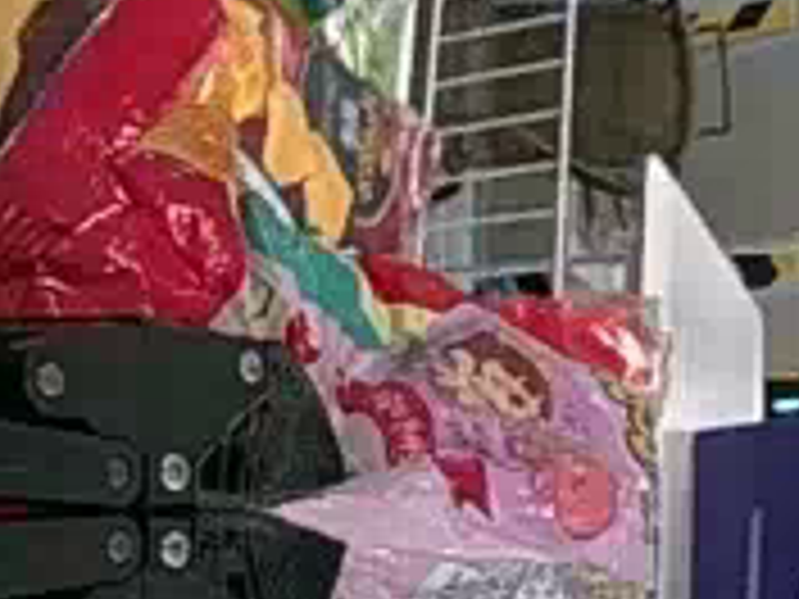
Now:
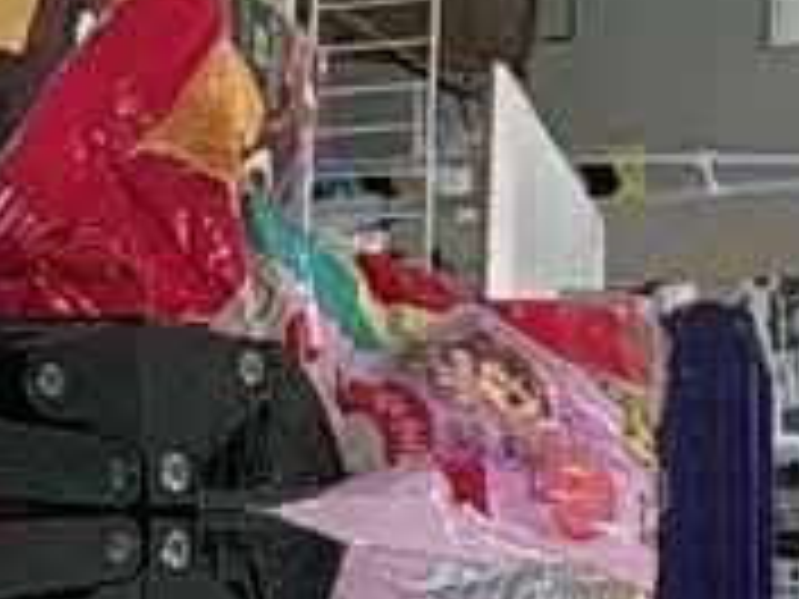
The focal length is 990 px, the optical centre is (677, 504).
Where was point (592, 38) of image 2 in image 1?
[747, 127]
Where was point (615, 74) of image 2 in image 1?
[772, 163]
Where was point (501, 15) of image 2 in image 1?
[652, 110]
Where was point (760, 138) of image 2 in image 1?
out of view
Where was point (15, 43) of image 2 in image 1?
out of view
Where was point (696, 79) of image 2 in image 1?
out of view
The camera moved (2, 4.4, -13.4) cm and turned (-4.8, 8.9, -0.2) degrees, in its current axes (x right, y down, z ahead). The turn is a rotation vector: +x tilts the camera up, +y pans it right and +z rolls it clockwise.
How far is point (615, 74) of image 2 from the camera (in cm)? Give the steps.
Same point in image 1: (772, 163)
Lens distortion: small
Corrected for the turn = (772, 163) rotated by (4.8, -8.9, 0.2) degrees = (620, 68)
Parallax in y = 68 - 74 = -6 px, too small to triangulate
Depth by eye ~ 238.2 cm
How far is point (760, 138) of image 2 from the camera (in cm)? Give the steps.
Same point in image 1: out of view, so can't triangulate
Depth by eye ~ 229.9 cm
